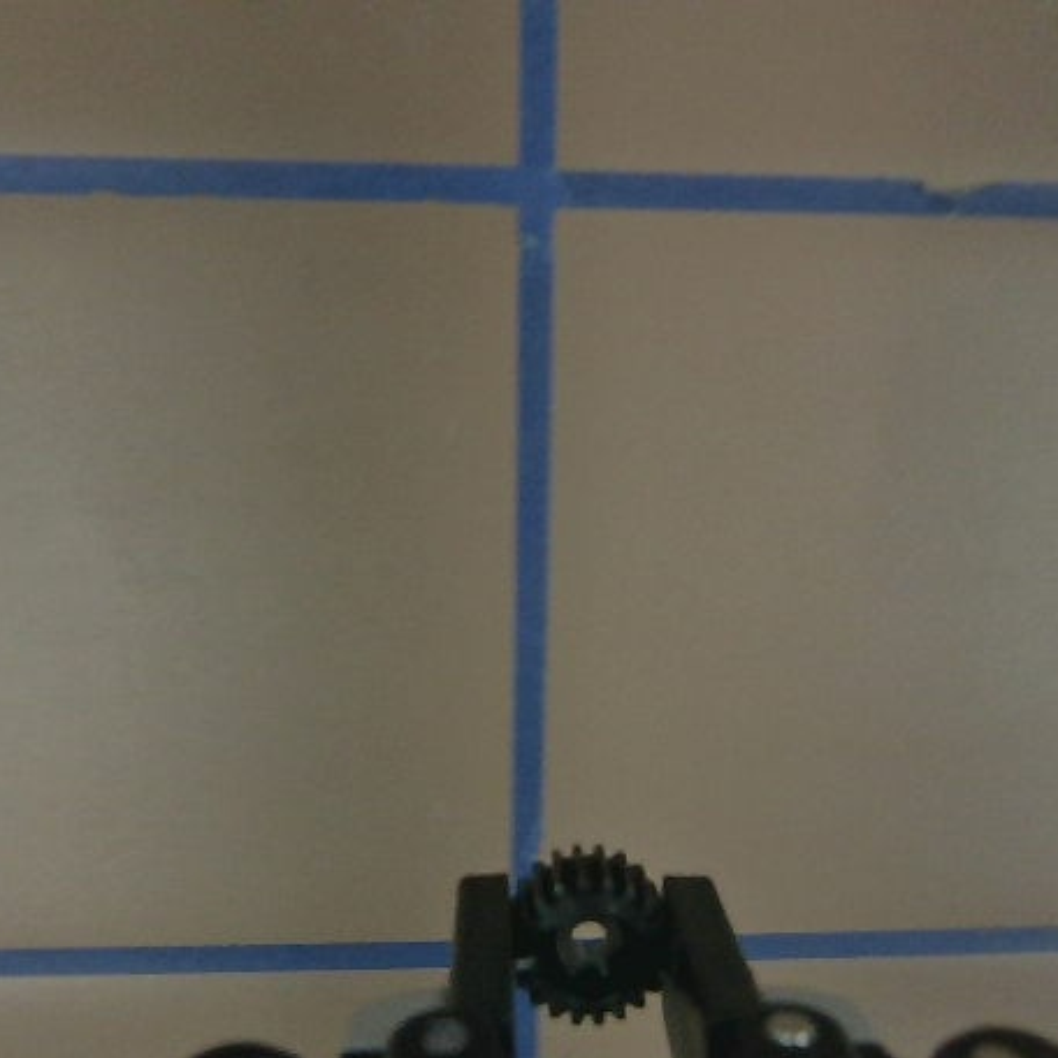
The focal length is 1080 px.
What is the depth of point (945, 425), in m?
0.32
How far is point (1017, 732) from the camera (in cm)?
34.6
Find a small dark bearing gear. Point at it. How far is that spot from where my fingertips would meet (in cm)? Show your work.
Where the fingertips would meet: at (585, 948), depth ≈ 16.0 cm
Small dark bearing gear: at (590, 917), depth ≈ 14.6 cm
Ahead = object depth − fingertip depth = 14.6 − 16.0 = -1.4 cm
Right of the fingertips ≈ 0.0 cm
Down from the fingertips ≈ -0.9 cm
Distance = √(ahead² + right² + down²) = √((-1.4)² + 0.0² + (-0.9)²) = 1.7 cm
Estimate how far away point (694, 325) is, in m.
0.31
